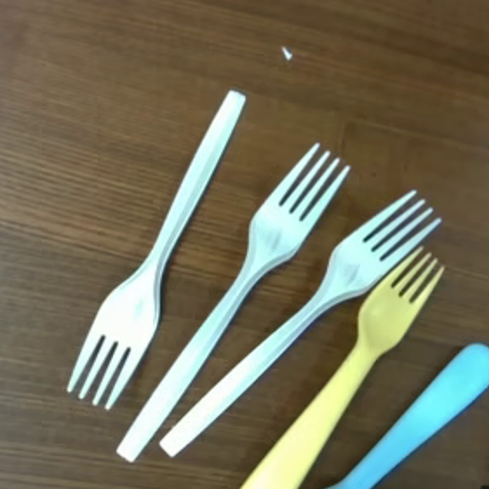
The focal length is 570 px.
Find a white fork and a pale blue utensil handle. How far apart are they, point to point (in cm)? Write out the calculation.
White fork: at (284, 221), depth ~ 27.4 cm
Pale blue utensil handle: at (470, 373), depth ~ 27.7 cm
Gap across the image ~ 11.8 cm
Depth gap = 27.7 - 27.4 = 0.3 cm
Distance = sqrt(gap across the image**2 + depth gap**2) = sqrt(11.8**2 + 0.3**2) = 11.8 cm
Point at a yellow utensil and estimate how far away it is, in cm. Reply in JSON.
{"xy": [395, 300], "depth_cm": 27.8}
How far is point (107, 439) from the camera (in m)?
0.25
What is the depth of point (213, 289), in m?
0.27
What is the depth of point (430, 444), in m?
0.28
